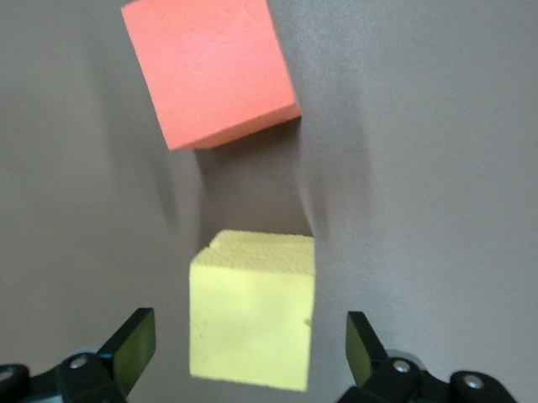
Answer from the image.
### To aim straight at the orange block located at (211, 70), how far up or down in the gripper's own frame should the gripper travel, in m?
up 0.120 metres

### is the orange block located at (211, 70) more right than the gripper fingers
nope

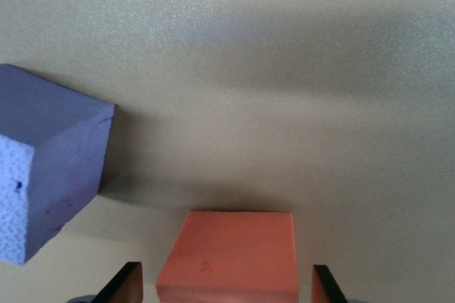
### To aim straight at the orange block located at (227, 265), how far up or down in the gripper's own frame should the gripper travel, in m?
up 0.020 metres

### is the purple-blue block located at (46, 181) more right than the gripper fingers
nope

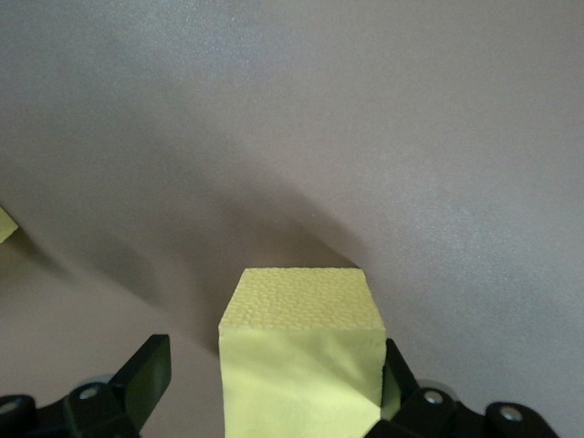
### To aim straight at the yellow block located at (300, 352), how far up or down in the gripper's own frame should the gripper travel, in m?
up 0.020 metres

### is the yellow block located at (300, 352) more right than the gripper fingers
yep

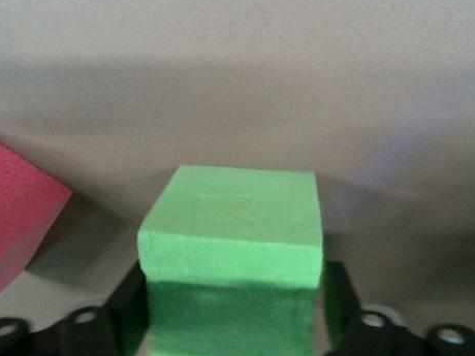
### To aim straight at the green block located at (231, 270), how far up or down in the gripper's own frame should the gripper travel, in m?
up 0.023 metres

